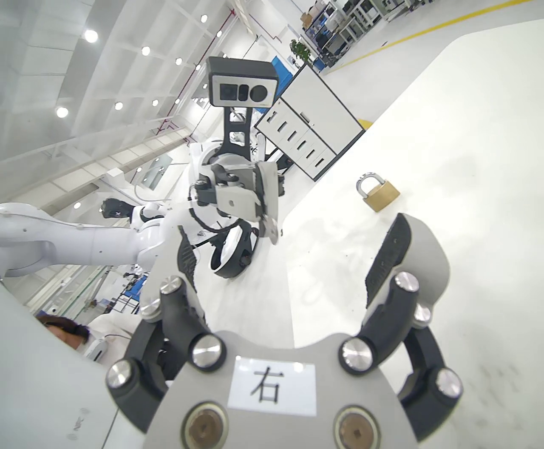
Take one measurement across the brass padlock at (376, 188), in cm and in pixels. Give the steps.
Real size ≈ 4.3 cm
Edge pixels: (364, 201), (386, 180)
Size in the image = √((386 - 364)² + (201 - 180)²) = 30 px
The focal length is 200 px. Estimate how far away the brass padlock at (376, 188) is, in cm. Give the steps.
Distance from the camera = focal length · real size / size in the image = 200 · 4.3 / 30 = 28.7 cm
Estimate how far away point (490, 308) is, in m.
0.145
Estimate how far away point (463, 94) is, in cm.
29.3
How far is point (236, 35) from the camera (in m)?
5.555
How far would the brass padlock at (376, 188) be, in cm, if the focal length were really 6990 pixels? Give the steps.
Distance from the camera = focal length · real size / size in the image = 6990 · 4.3 / 30 = 1001.9 cm
